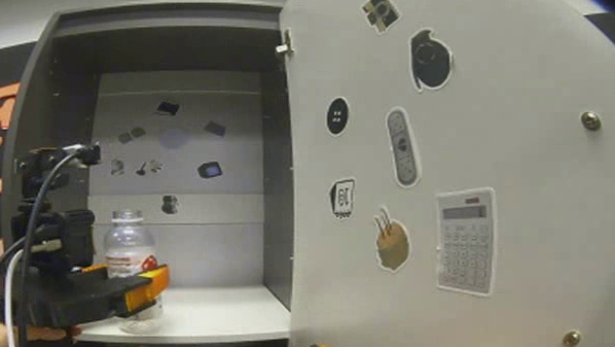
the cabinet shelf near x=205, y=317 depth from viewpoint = 35 centimeters.
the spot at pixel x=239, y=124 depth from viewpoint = 61 centimeters.
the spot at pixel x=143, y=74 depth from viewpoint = 56 centimeters.
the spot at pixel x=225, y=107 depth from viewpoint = 61 centimeters.
